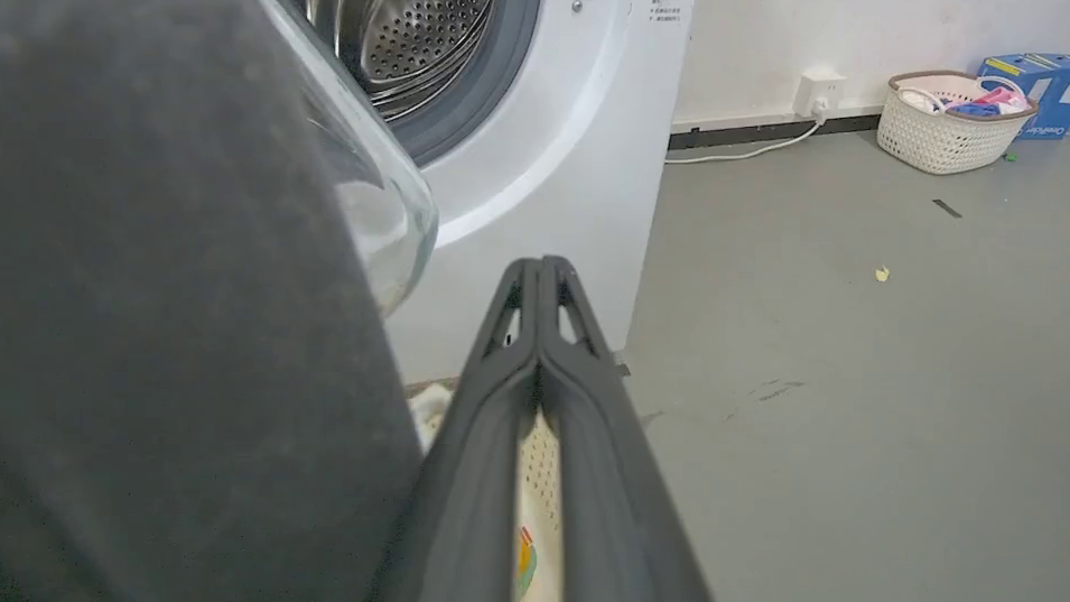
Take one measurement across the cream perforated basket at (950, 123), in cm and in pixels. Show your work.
True span ≈ 28.3 cm
Edges: (882, 114), (1018, 132)
Span in pixels = √((1018 − 882)² + (132 − 114)²) = 137 px
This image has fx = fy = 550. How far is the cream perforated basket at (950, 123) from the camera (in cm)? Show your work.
Depth = focal length × true span / span in pixels = 550 × 28.3 / 137 = 113.6 cm
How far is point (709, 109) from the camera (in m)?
1.166
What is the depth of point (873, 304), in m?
0.841
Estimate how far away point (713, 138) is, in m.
1.204
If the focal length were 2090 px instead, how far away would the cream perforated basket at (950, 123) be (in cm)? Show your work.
Depth = focal length × true span / span in pixels = 2090 × 28.3 / 137 = 431.7 cm
